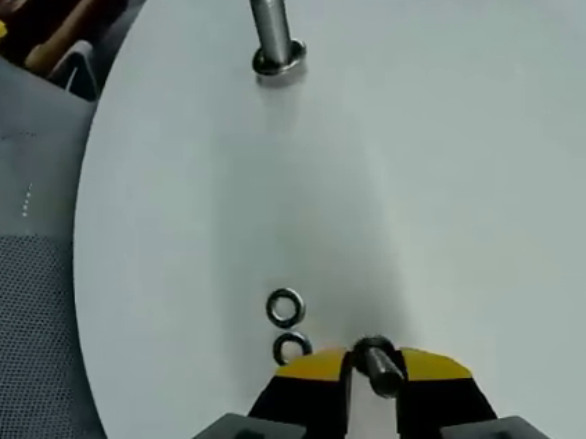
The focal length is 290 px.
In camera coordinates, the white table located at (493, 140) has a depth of 5.6 in.
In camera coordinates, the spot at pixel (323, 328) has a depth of 5.2 in.
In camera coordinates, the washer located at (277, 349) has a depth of 5.2 in.
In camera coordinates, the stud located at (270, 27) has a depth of 5.6 in.
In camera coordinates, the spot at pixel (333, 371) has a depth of 3.4 in.
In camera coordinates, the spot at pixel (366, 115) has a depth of 6.4 in.
